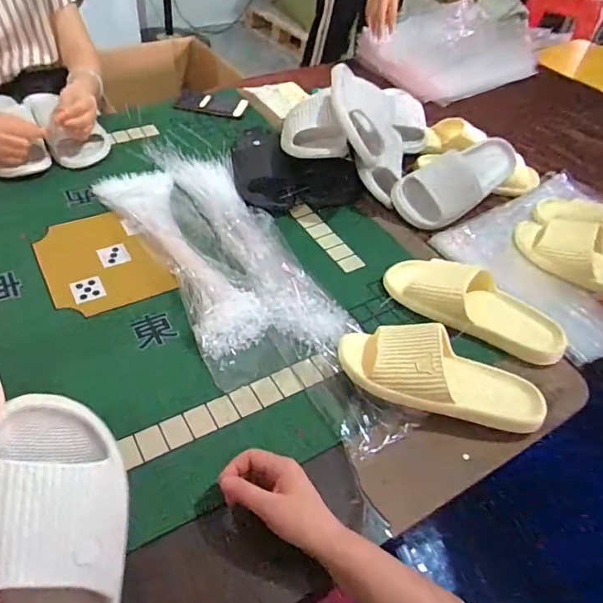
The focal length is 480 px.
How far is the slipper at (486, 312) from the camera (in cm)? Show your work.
Edges: (391, 265), (567, 344)
Physical span parallel to the image plane: about 27.5 cm
Apparent span = sqrt((567 - 391)^2 + (344 - 265)^2) = 193 px
Distance = focal length * physical span / apparent span = 480 * 27.5 / 193 = 68.4 cm
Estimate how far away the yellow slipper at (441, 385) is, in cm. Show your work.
Edges: (337, 350), (546, 401)
Physical span parallel to the image plane: about 26.3 cm
Apparent span = sqrt((546 - 337)^2 + (401 - 350)^2) = 215 px
Distance = focal length * physical span / apparent span = 480 * 26.3 / 215 = 58.7 cm
